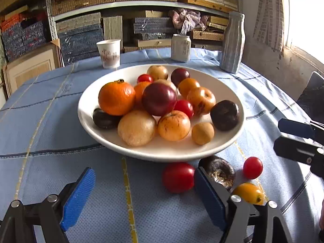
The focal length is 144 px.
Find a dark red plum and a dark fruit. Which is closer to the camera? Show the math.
Dark red plum: pixel (159, 99), depth ≈ 14.8 cm
Dark fruit: pixel (219, 171), depth ≈ 12.6 cm
Comparison: 12.6 < 14.8
Closer to the camera: dark fruit
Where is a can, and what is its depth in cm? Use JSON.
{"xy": [180, 47], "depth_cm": 38.5}
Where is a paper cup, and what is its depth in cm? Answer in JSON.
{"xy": [109, 53], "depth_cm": 35.9}
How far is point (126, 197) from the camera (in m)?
0.134
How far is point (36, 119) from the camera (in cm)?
23.2
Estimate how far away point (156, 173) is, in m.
0.153
